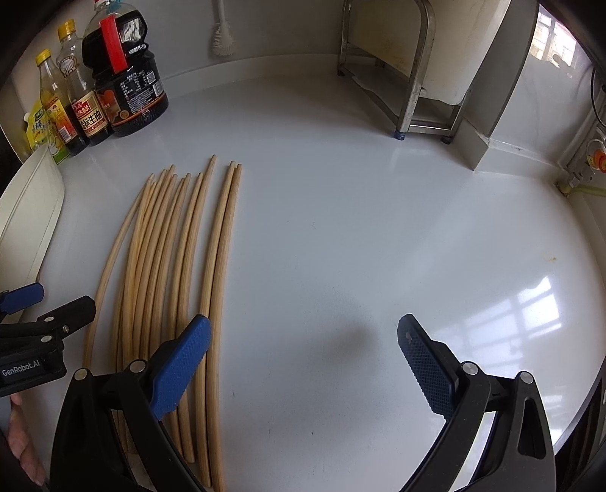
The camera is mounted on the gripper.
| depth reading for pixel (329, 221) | 6.2 in |
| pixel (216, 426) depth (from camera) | 3.7 in |
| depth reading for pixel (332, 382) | 4.4 in |
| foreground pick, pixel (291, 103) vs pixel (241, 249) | Pixel (241, 249) |
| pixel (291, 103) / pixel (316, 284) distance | 9.1 in |
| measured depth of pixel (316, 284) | 5.4 in |
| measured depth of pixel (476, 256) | 5.8 in |
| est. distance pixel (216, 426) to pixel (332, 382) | 2.7 in |
